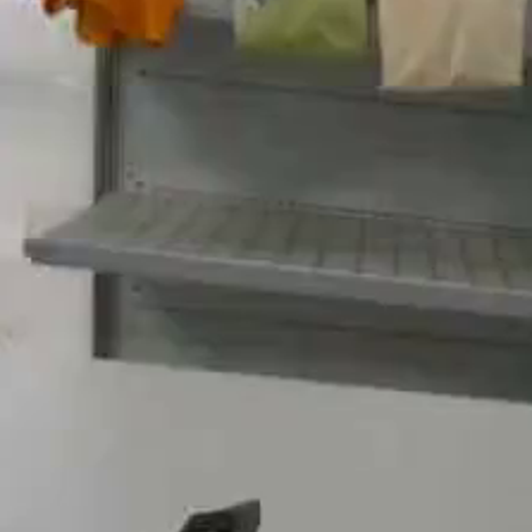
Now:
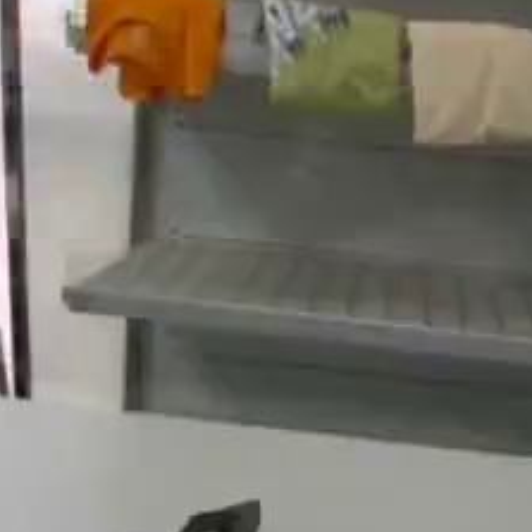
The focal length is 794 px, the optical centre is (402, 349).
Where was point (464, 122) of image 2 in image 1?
[432, 68]
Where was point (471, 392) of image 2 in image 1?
[442, 345]
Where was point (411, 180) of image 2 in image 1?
[380, 130]
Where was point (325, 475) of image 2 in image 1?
[288, 419]
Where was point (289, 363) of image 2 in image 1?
[260, 318]
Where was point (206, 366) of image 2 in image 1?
[175, 321]
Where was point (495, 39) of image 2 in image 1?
out of view
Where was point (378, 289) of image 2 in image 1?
[347, 241]
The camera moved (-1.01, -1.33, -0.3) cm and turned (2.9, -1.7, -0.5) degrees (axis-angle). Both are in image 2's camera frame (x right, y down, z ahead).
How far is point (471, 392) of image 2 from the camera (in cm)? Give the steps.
Same point in image 1: (442, 345)
Lens distortion: small
Without the rotation = (442, 345) rotated by (-2.9, 1.7, 0.5) degrees = (466, 386)
Parallax in y = 386 - 392 = -6 px, too small to triangulate
Estimated depth ≈ 153.6 cm
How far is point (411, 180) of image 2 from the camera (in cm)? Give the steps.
Same point in image 1: (380, 130)
Lens distortion: small
Without the rotation = (380, 130) rotated by (-2.9, 1.7, 0.5) degrees = (405, 173)
Parallax in y = 173 - 180 = -7 px, too small to triangulate
Estimated depth ≈ 145.2 cm
